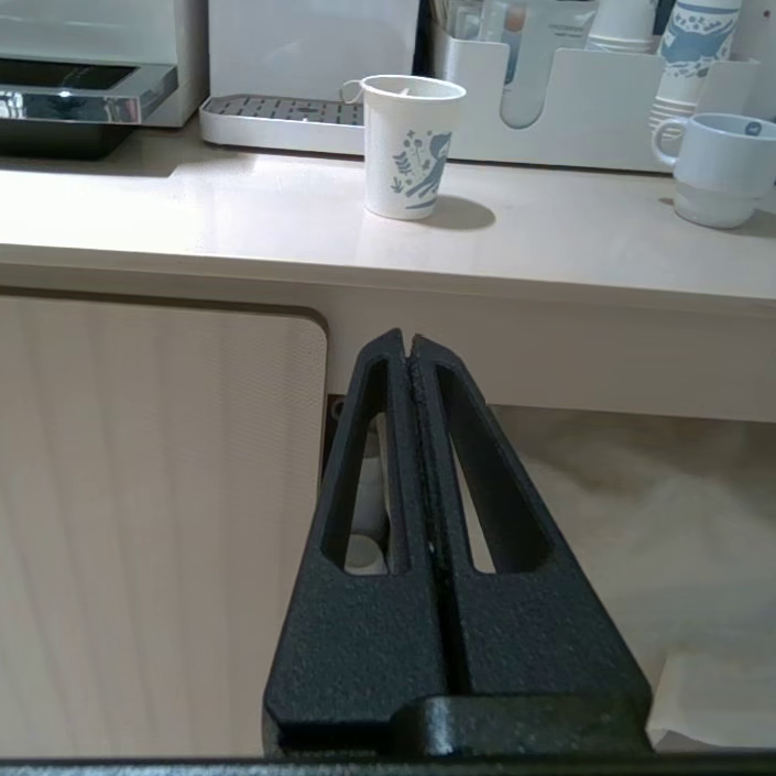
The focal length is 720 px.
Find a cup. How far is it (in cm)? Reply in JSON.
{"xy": [728, 161], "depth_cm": 54.1}
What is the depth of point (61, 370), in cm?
49.9
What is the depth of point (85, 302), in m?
0.469
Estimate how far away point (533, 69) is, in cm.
62.0
